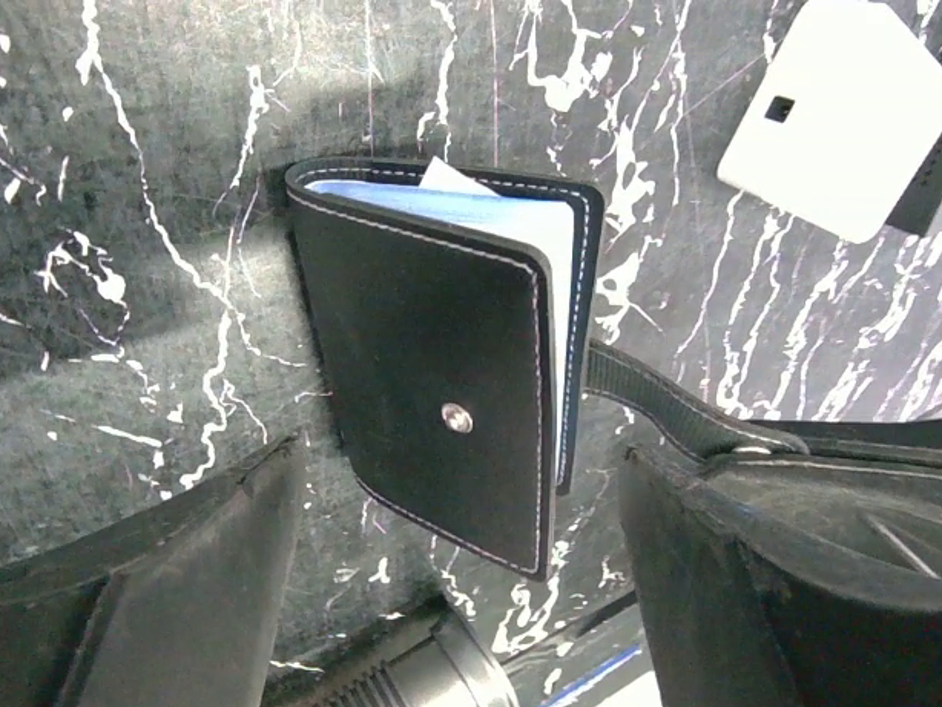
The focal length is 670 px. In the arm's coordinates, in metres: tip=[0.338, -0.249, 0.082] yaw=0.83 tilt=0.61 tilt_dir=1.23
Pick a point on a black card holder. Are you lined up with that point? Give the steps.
Black card holder: at (428, 290)
Going straight down, the gripper lands at: (395, 383)
Gap right in the picture ≈ 0.004 m
Gap up in the picture ≈ 0.032 m
Picture right, in the arm's axes = (cos(yaw), sin(yaw)) = (cos(0.83), sin(0.83)) = (0.675, 0.738)
Picture up, in the arm's axes = (-sin(yaw), cos(yaw)) = (-0.738, 0.675)
Move = gap right * picture right + gap up * picture up = 0.004 * (0.675, 0.738) + 0.032 * (-0.738, 0.675) = (-0.021, 0.025) m
New position = tip + move = (0.338, -0.249) + (-0.021, 0.025) = (0.317, -0.224) m
Length of the move = sqrt((-0.021)^2 + 0.025^2) = 0.033 m
Lined up (within 0.02 m)? 0.033 >= 0.02, so no
